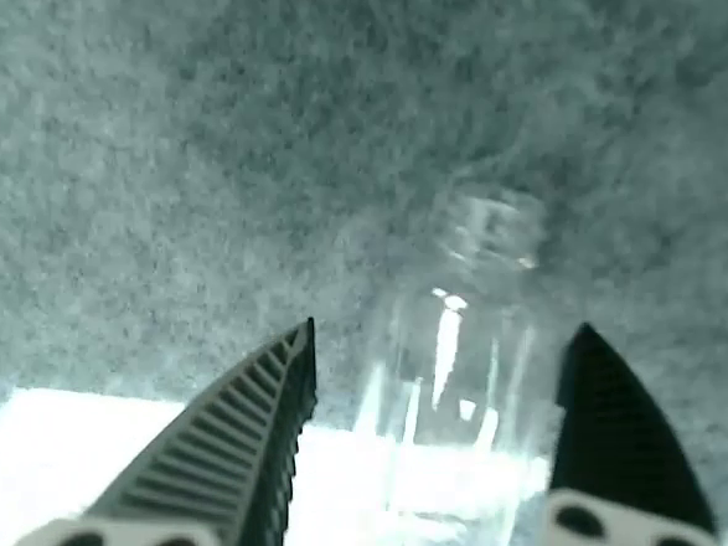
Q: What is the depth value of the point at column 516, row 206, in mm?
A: Approximately 137 mm.
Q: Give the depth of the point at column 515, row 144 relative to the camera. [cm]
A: Approximately 13.2 cm.
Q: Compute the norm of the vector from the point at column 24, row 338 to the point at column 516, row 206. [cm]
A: Approximately 15.9 cm.
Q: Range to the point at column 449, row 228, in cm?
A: Approximately 14.3 cm.
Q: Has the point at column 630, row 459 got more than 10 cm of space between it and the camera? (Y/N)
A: N.
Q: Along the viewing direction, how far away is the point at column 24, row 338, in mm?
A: Approximately 183 mm.
